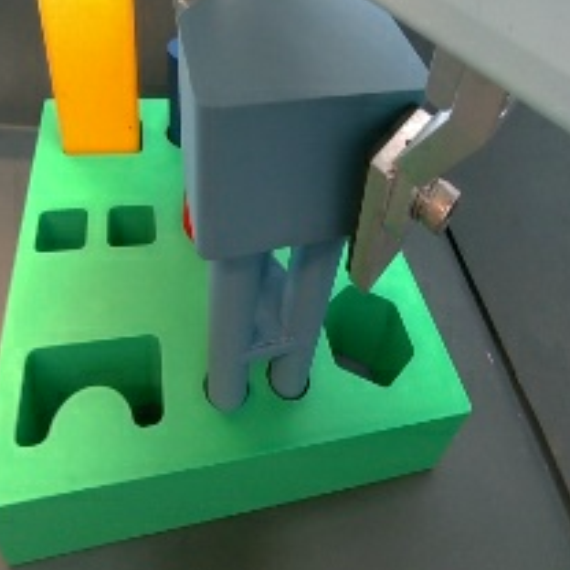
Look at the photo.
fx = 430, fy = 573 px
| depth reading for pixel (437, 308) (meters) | 0.333 |
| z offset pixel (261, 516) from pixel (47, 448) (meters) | 0.052 |
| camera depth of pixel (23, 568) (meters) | 0.197 |
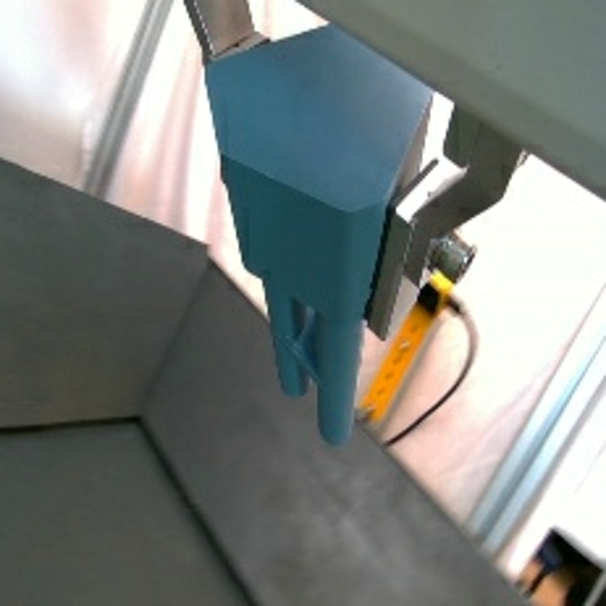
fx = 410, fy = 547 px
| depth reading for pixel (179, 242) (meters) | 0.610 |
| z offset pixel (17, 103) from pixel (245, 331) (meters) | 0.266 |
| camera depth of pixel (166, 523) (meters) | 0.426 |
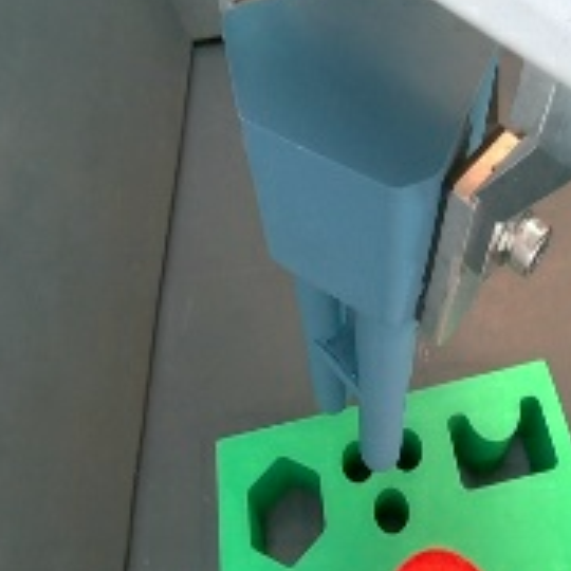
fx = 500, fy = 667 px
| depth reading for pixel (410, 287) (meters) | 0.132 |
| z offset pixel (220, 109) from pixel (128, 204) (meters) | 0.091 |
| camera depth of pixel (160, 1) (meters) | 0.582 |
